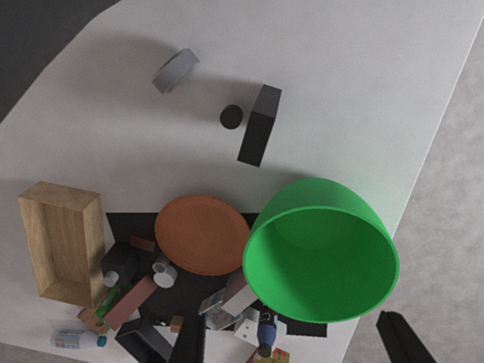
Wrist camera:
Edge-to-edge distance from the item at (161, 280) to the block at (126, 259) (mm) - 45 millimetres
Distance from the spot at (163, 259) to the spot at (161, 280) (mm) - 68 millimetres
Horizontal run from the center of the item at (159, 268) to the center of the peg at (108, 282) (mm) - 98 millimetres
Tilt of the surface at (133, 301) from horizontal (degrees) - 59°
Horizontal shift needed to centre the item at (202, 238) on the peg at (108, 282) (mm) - 222 millimetres
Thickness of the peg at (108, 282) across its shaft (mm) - 28 millimetres
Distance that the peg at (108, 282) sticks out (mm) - 21 millimetres
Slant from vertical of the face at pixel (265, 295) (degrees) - 3°
